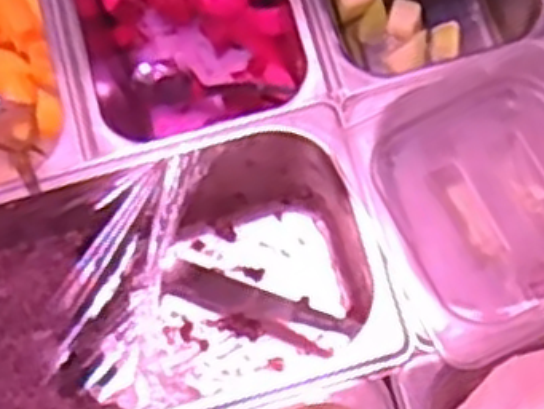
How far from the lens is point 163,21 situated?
0.801 meters

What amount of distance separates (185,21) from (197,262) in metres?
0.183

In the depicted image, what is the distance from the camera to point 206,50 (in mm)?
795

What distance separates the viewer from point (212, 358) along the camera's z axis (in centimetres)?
71.3

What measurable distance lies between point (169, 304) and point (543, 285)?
26.6 centimetres

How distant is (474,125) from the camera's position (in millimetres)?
641

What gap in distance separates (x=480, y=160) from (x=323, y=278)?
0.154m

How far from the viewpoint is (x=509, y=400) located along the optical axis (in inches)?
12.81

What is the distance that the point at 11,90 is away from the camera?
30.62 inches

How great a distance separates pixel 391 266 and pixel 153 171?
166mm

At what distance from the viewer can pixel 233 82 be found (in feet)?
2.538

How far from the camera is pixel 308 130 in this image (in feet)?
2.130

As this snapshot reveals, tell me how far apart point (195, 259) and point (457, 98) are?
22.5 cm

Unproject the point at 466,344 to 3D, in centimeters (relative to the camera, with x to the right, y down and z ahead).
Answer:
(11.2, 8.0, 58.1)

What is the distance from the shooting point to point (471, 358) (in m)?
0.577

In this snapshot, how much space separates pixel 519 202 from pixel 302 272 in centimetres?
17.6

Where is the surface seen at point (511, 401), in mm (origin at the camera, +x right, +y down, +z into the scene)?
(77, 64, 324)

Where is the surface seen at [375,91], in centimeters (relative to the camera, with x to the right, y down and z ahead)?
(6.7, -7.3, 65.9)
